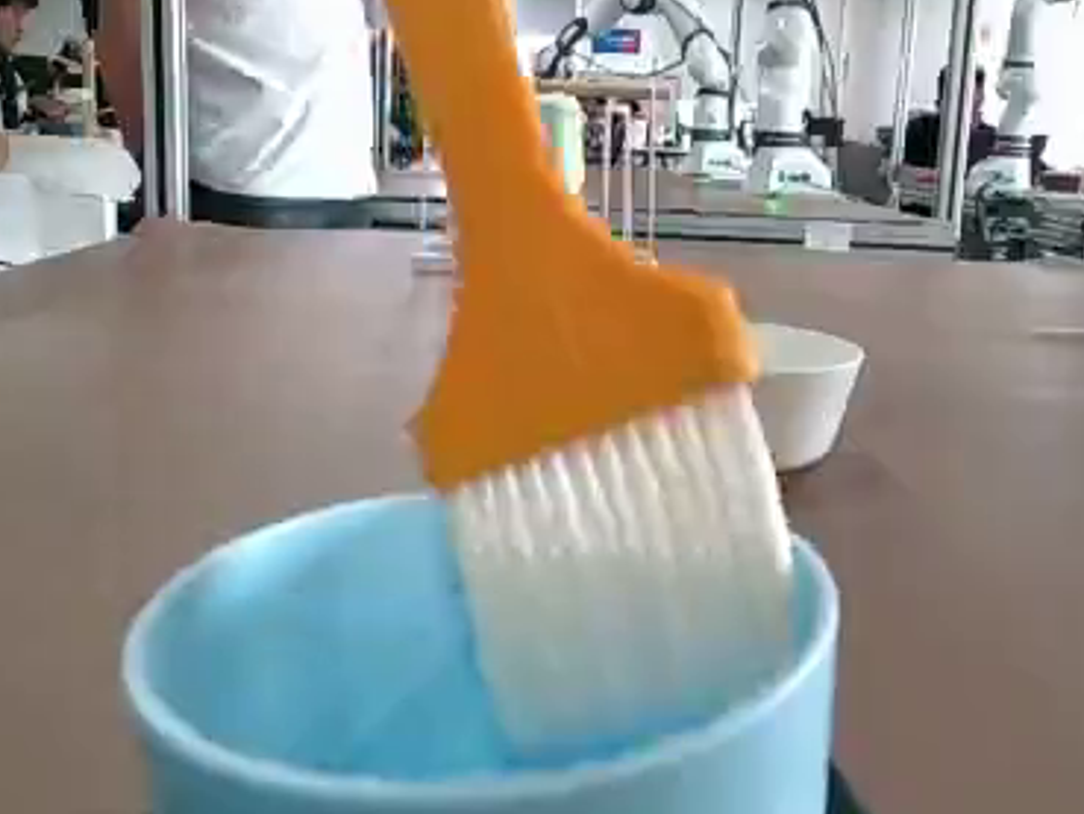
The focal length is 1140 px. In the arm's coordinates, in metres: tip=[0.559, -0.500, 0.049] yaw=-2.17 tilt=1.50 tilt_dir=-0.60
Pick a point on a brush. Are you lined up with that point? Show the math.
Brush: pixel (547, 289)
Spot straight below the gripper: (532, 744)
Gap right in the picture: about 0.002 m
Gap up in the picture: about -0.028 m (as if seen from straight overhead; perspective puts the point's pixel above the landing spot)
Picture right, in the arm's axes = (cos(yaw), sin(yaw)) = (cos(-2.17), sin(-2.17)) = (-0.564, -0.826)
Picture up, in the arm's axes = (-sin(yaw), cos(yaw)) = (0.826, -0.564)
Move = gap right * picture right + gap up * picture up = 0.002 * (-0.564, -0.826) + (-0.028) * (0.826, -0.564) = (-0.024, 0.014) m
New position = tip + move = (0.559, -0.500) + (-0.024, 0.014) = (0.535, -0.486) m
Length of the move = sqrt((-0.024)^2 + 0.014^2) = 0.028 m
Lined up (within 0.02 m)? 0.028 >= 0.02, so no
